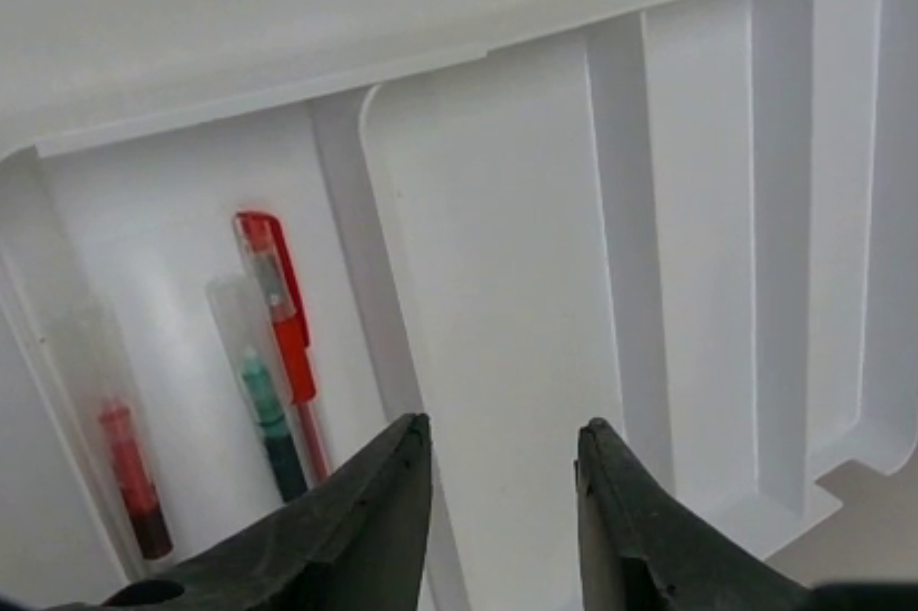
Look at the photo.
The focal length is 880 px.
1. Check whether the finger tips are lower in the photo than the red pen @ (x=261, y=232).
yes
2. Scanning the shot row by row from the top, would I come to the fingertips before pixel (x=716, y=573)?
yes
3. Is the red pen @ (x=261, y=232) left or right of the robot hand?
left
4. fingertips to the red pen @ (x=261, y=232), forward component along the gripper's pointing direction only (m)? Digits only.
0.109
